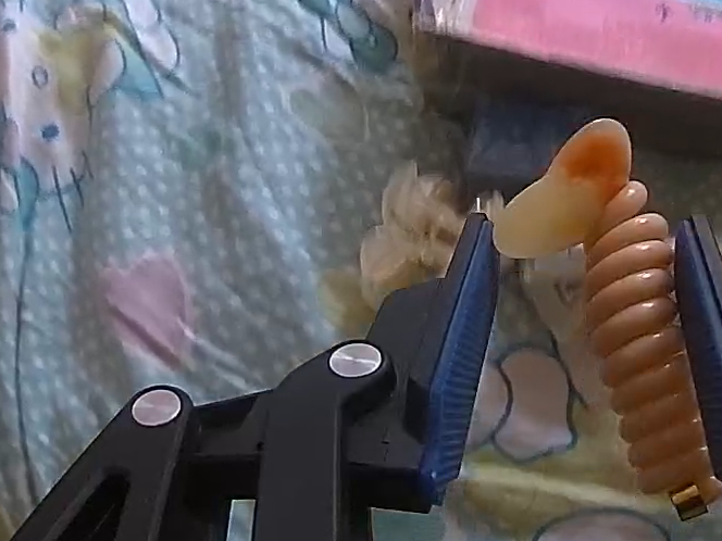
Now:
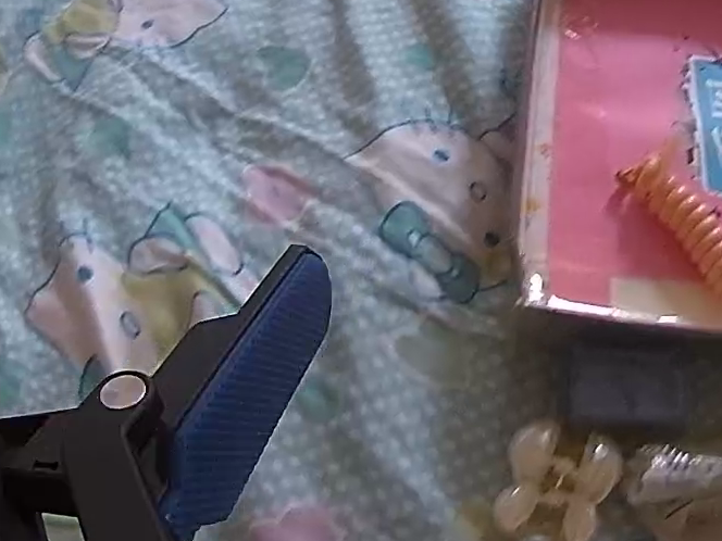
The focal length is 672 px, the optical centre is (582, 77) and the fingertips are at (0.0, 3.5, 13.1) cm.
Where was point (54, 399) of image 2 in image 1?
out of view
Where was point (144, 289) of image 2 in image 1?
[60, 46]
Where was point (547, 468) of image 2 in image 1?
[422, 215]
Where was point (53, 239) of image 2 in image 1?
out of view
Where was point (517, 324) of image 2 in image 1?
[423, 80]
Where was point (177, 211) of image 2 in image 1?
out of view
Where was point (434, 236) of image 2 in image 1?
[355, 4]
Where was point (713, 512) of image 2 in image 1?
[626, 306]
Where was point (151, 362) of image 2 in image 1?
[50, 111]
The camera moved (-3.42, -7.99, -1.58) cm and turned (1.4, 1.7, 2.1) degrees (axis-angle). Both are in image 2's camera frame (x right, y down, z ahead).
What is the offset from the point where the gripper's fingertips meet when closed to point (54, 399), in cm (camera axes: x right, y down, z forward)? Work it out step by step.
Match in image 1: out of view, so can't triangulate
Depth by eye ≈ 16.5 cm
Right of the camera ≈ -19.2 cm
Down from the camera ≈ 11.7 cm
From the fingertips = (right, down, depth) − fingertips = (-19.2, 11.7, 16.5) − (0.0, 3.5, 13.1) = (-19.2, 8.2, 3.4) cm
Would closing now pinch that exact spot? no
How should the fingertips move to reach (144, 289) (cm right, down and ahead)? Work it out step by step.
Match in image 1: (60, 46)
Lens distortion: too large to triangulate
Depth by eye ≈ 20.3 cm
Right of the camera ≈ -16.4 cm
Down from the camera ≈ 7.9 cm
From the fingertips = (right, down, depth) − fingertips = (-16.4, 7.9, 20.3) − (0.0, 3.5, 13.1) = (-16.4, 4.4, 7.2) cm
Would closing now pinch that exact spot? no
